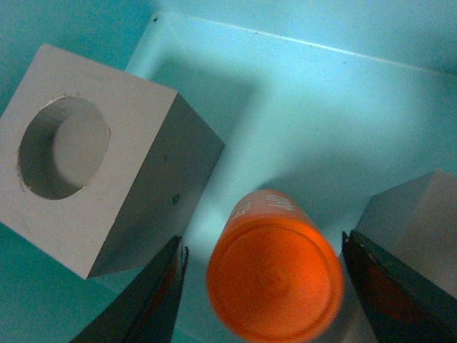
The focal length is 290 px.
How far from the tips of my gripper is the cylinder? In meters, please. -> Estimated at 0.016 m.
